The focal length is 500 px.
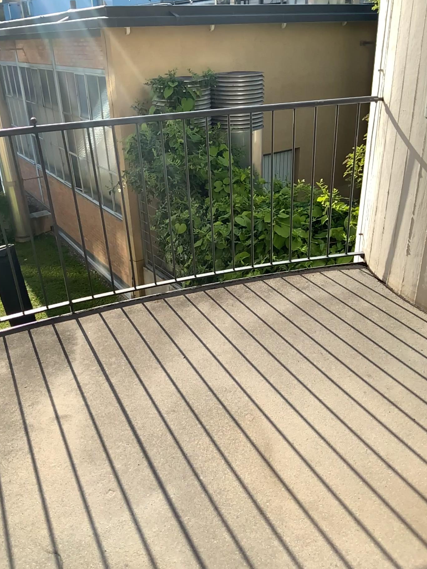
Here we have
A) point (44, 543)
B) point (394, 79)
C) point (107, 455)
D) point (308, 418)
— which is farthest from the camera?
point (394, 79)

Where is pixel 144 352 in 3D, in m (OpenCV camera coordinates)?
(-0.34, 0.34, 2.48)

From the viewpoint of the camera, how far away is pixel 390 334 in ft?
8.33

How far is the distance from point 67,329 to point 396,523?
1.82 m

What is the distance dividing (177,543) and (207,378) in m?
0.84

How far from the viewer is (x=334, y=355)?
7.91 feet

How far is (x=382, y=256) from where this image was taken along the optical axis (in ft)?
9.93

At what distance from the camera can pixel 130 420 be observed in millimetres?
2037

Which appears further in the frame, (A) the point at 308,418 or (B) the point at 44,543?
(A) the point at 308,418

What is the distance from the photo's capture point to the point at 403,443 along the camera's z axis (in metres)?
1.88

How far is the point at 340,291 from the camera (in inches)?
116

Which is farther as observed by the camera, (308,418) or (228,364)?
(228,364)

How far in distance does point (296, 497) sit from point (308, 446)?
0.25m

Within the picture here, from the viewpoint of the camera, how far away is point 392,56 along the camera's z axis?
269 centimetres

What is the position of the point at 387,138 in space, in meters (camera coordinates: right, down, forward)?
(0.99, -0.83, 2.84)

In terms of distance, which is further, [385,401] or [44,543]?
[385,401]

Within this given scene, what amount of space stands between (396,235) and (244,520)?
6.09 feet

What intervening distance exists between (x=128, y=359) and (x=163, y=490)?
815mm

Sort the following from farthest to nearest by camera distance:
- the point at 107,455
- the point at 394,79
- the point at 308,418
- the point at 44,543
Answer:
1. the point at 394,79
2. the point at 308,418
3. the point at 107,455
4. the point at 44,543

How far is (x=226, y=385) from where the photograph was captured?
2.23m

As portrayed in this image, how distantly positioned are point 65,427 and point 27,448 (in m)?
0.16

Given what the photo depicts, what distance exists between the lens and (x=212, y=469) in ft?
5.91

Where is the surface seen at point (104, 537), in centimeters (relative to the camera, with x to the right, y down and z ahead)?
(-34, 79, 156)
